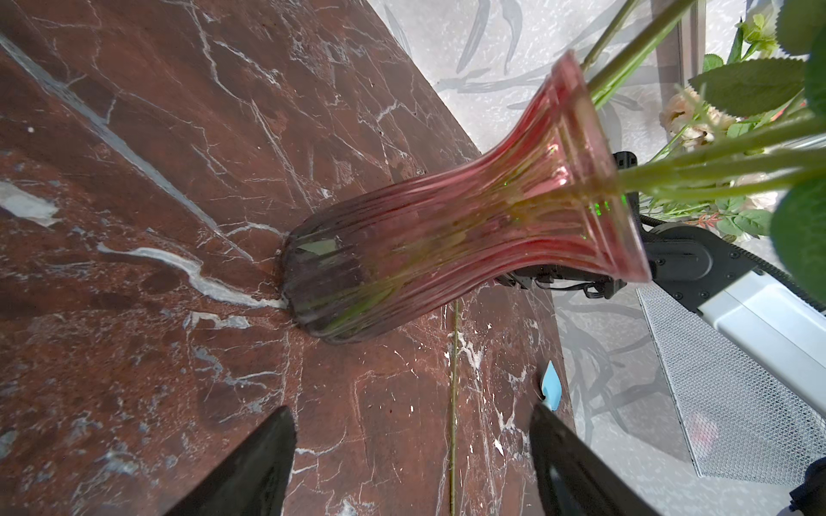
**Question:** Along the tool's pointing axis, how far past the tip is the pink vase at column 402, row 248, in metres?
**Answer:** 0.09m

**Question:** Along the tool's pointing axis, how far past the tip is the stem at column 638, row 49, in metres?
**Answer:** 0.04m

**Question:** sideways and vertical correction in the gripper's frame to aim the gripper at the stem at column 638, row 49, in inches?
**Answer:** 3in right, 4in up

